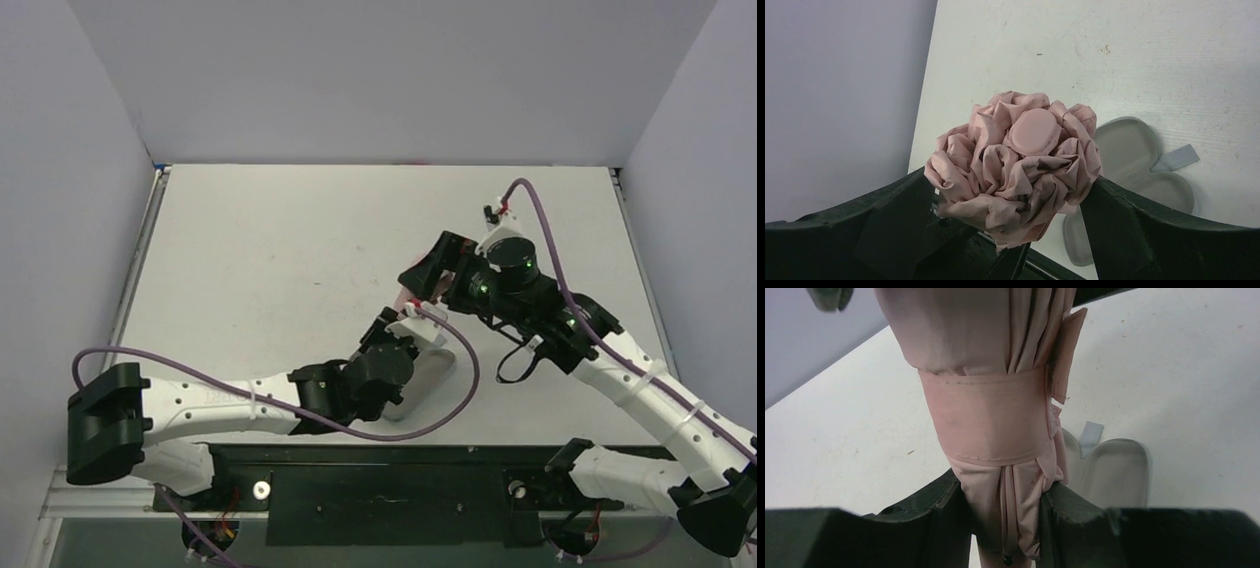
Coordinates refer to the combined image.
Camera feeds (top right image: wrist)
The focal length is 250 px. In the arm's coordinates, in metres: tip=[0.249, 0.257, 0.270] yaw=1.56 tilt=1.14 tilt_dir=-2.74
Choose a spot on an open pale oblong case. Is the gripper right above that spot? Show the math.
Open pale oblong case: pixel (1129, 143)
Spot straight below the gripper: (1132, 168)
Gap right in the image ~ -0.002 m
Gap up in the image ~ 0.036 m
Image right, in the arm's axes = (cos(yaw), sin(yaw)) = (cos(1.56), sin(1.56)) = (0.011, 1.000)
Image up, in the arm's axes = (-sin(yaw), cos(yaw)) = (-1.000, 0.011)
Move = gap right * image right + gap up * image up = -0.002 * (0.011, 1.000) + 0.036 * (-1.000, 0.011) = (-0.036, -0.002) m
Goal = tip + move = (0.249, 0.257) + (-0.036, -0.002) = (0.213, 0.255) m
Length of the move = sqrt((-0.036)**2 + (-0.002)**2) = 0.036 m
Lined up (within 0.02 m)? 0.036 >= 0.02, so no
